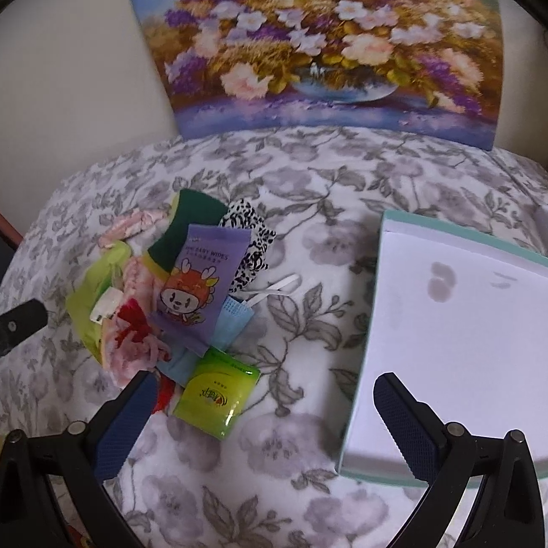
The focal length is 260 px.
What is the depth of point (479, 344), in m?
0.172
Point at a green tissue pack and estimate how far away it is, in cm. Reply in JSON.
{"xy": [217, 392], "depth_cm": 18.4}
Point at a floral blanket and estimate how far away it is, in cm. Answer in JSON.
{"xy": [301, 190], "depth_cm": 28.8}
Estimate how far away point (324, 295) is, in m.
0.230
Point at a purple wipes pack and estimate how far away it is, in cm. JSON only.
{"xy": [196, 287], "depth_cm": 19.0}
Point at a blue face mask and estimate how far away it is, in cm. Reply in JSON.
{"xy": [234, 316], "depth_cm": 21.4}
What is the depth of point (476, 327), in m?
0.179
